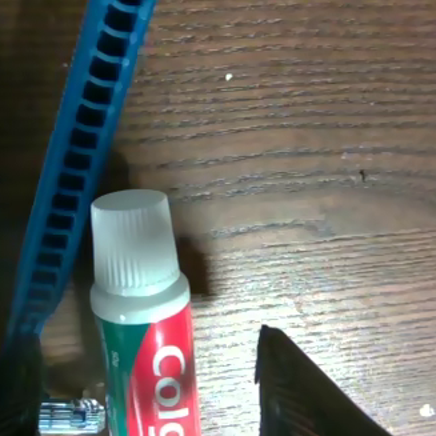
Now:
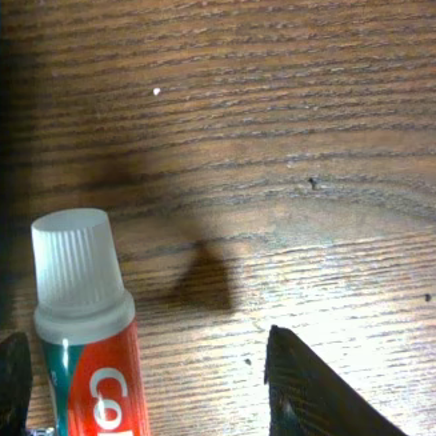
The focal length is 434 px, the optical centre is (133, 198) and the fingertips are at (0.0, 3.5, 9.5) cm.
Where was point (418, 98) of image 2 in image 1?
out of view
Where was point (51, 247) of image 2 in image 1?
[110, 226]
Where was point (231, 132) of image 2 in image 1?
[294, 122]
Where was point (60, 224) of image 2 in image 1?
[121, 204]
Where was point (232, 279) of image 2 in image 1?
[281, 264]
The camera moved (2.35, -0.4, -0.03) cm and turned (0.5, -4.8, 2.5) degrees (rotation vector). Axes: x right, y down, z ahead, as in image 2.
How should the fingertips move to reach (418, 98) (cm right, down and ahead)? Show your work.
Match in image 1: out of view, so can't triangulate
Depth ≈ 10.1 cm
Right of the camera = (x − centre x) × depth ÷ focal length = (418 − 133) × 10.1 ÷ 434 = 6.6 cm
Down from the camera = (y − centre y) × depth ÷ focal length = (98 − 198) × 10.1 ÷ 434 = -2.3 cm
From the fingertips = (right, down, depth) − fingertips = (6.6, -2.3, 10.1) − (0.0, 3.5, 9.5) = (6.6, -5.8, 0.6) cm
If I closed now, would that point be between the fingertips? no
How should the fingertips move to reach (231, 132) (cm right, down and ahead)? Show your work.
Match in image 1: (294, 122)
Lens distortion: small
Corrected for the turn = (294, 122) rotated by (-0.5, 4.8, -2.5) degrees = (333, 115)
Shift in x = 333 − 231 = 102 px
Pixels from centre = 333 − 133 = 200 px
Depth = (focal length × move right − pixels from centre × move ahead) ÷ shift = (434 × 2.35 − 200 × (-0.03)) ÷ 102 = (1019.9 − (-6)) ÷ 102 = 1025.9 ÷ 102 = 10.1 cm
Right of the camera = (x − centre x) × depth ÷ focal length = (231 − 133) × 10.1 ÷ 434 = 2.3 cm
Down from the camera = (y − centre y) × depth ÷ focal length = (132 − 198) × 10.1 ÷ 434 = -1.5 cm
From the fingertips = (right, down, depth) − fingertips = (2.3, -1.5, 10.1) − (0.0, 3.5, 9.5) = (2.3, -5.0, 0.6) cm
If I closed now, would that point be between the fingertips? no
